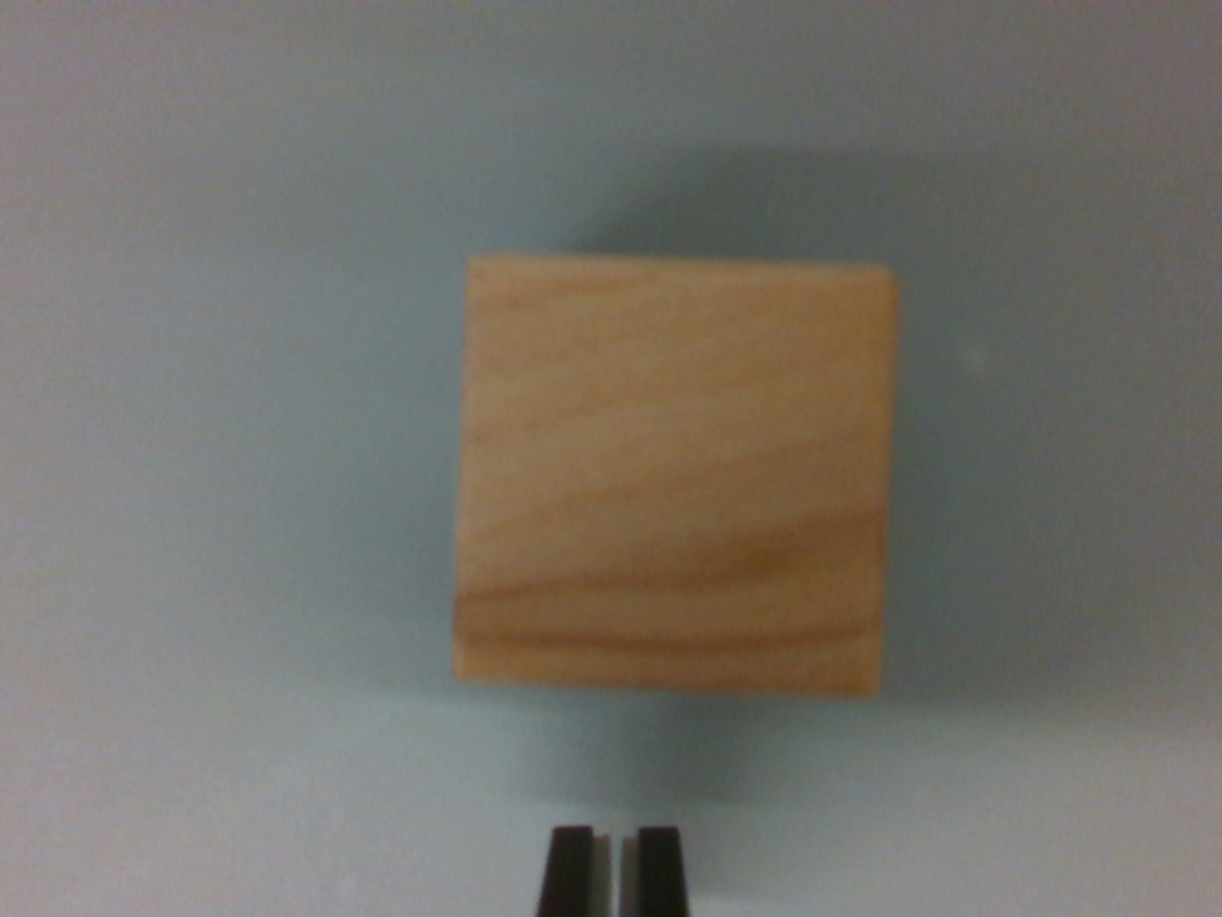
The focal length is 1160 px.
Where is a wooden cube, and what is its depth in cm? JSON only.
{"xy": [676, 421], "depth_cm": 11.7}
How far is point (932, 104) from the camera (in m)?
0.157
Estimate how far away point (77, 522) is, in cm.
16.1
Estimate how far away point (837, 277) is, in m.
0.116
